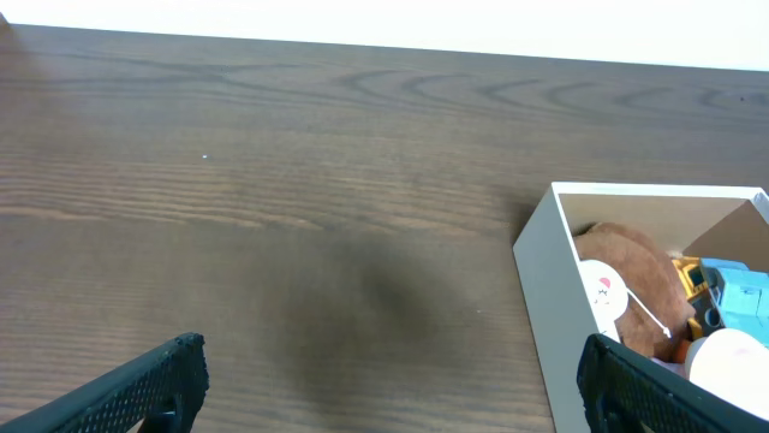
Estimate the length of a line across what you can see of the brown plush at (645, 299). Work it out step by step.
Actual span ≈ 10.8 cm
Endpoints: (607, 223), (672, 352)
Span in pixels = √((672 - 607)² + (352 - 223)²) = 144 px
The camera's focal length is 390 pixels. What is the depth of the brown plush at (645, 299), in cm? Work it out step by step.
Depth = focal length × actual span / span in pixels = 390 × 10.8 / 144 = 29.2 cm
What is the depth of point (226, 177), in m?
0.43
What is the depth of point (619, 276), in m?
0.29
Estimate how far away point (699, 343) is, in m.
0.26
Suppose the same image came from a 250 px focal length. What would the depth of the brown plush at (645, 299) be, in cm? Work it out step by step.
Depth = focal length × actual span / span in pixels = 250 × 10.8 / 144 = 18.8 cm
